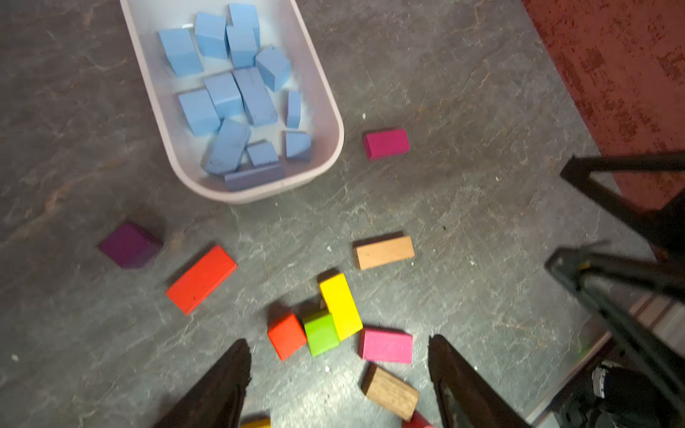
Q1. Reading the picture like a line of English text, which of the purple cube located at (132, 245) or the pale blue cube located at (272, 61) would you reach first? Format: JSON
A1. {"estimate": "the purple cube"}

Q2. If y counts upward from the bottom of the image, does min(y of the light-blue wooden cube located at (177, 39), y of the purple cube located at (132, 245)) equal the y of the light-blue wooden cube located at (177, 39)? Format: JSON
A2. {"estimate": "no"}

Q3. I want to add a text label beside the light-blue wooden cube located at (177, 39) on its side facing the gripper. Should it go to the left or right of the light-blue wooden cube located at (177, 39)? Format: JSON
A3. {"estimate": "right"}

